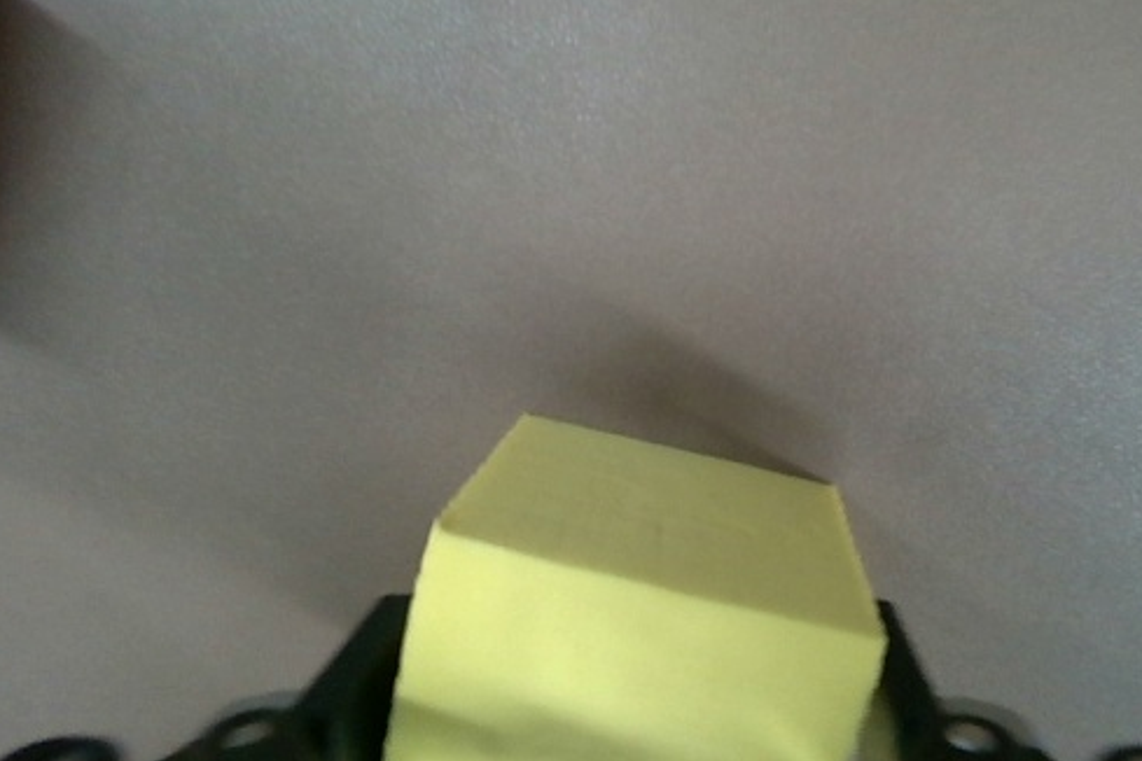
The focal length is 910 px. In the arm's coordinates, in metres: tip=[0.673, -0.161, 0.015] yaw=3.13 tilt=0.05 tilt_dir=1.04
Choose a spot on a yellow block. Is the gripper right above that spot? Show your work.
Yellow block: at (627, 650)
Going straight down, the gripper lands at: (634, 665)
Gap right in the image ≈ 0.004 m
Gap up in the image ≈ 0.025 m
Image right, in the arm's axes = (cos(yaw), sin(yaw)) = (cos(3.13), sin(3.13)) = (-1.000, 0.012)
Image up, in the arm's axes = (-sin(yaw), cos(yaw)) = (-0.012, -1.000)
Move = gap right × image right + gap up × image up = 0.004 × (-1.000, 0.012) + 0.025 × (-0.012, -1.000) = (-0.004, -0.025) m
Target = tip + move = (0.673, -0.161) + (-0.004, -0.025) = (0.669, -0.186) m
Length of the move = √((-0.004)² + (-0.025)²) = 0.025 m
Lined up (within 0.02 m)? 0.025 ≥ 0.02, so no
